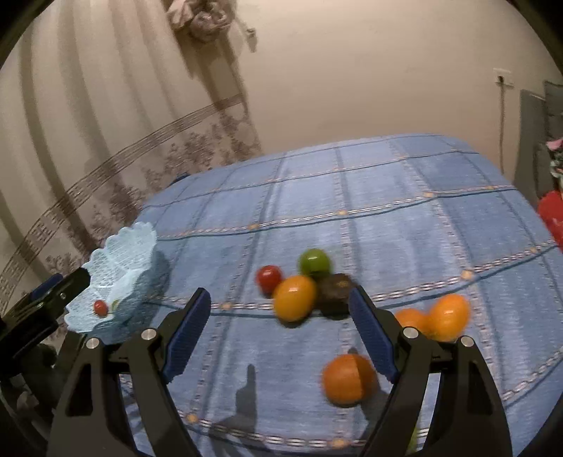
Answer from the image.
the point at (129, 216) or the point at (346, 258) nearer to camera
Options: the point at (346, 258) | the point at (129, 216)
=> the point at (346, 258)
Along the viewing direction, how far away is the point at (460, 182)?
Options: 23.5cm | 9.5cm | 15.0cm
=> 23.5cm
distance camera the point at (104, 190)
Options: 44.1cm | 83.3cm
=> 44.1cm
